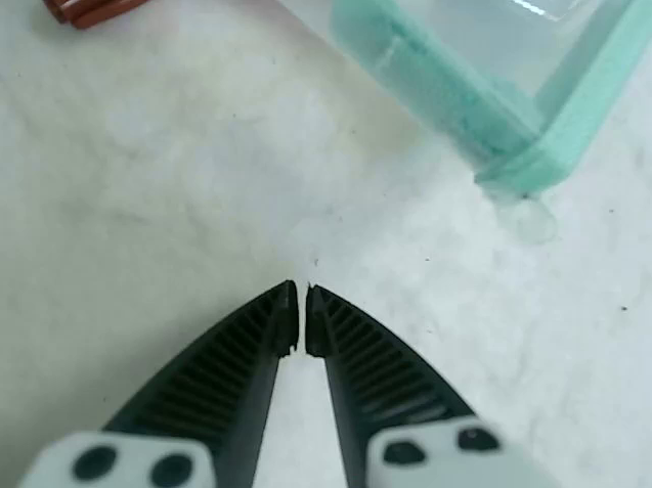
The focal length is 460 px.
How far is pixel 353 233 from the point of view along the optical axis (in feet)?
0.538

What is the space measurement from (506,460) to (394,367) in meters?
0.034

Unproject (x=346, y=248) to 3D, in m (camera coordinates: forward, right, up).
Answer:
(0.163, 0.007, -0.001)

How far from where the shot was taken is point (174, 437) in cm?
8.4

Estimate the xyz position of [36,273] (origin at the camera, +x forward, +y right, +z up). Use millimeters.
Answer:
(147, -90, -9)

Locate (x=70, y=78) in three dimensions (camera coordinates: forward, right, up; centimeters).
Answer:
(15.5, -8.4, 5.5)

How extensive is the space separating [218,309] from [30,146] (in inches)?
3.12

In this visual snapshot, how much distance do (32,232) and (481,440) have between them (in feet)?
0.468

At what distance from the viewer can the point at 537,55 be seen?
0.183 metres

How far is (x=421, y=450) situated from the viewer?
0.076 meters

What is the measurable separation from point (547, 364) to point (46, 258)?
181mm

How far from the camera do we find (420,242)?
16.9 centimetres

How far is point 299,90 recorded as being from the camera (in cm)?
16.6

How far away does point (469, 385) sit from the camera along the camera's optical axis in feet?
0.556

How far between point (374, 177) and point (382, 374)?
8.5 cm

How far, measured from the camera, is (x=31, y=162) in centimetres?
15.0

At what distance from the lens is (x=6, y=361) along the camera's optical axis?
0.466 ft
